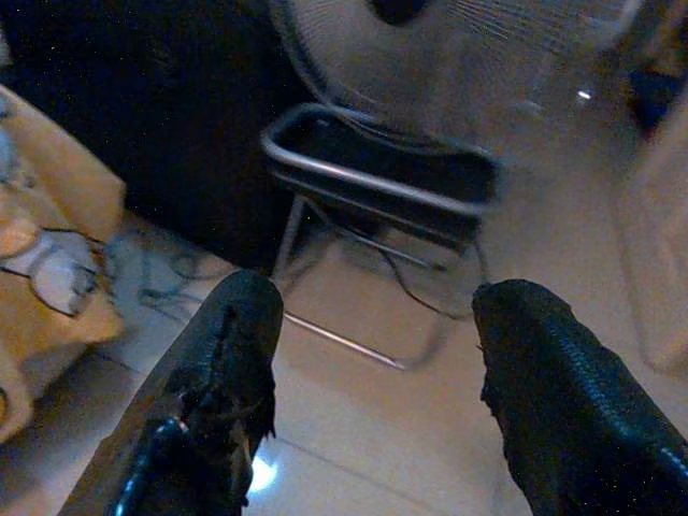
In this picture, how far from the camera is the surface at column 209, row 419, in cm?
about 6.1 cm
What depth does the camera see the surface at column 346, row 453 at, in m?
about 0.784 m
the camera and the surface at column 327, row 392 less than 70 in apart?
yes
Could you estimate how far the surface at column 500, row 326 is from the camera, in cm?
about 9.0 cm
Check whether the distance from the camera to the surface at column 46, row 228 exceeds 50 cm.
yes
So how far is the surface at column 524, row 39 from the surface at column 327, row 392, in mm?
about 666 mm
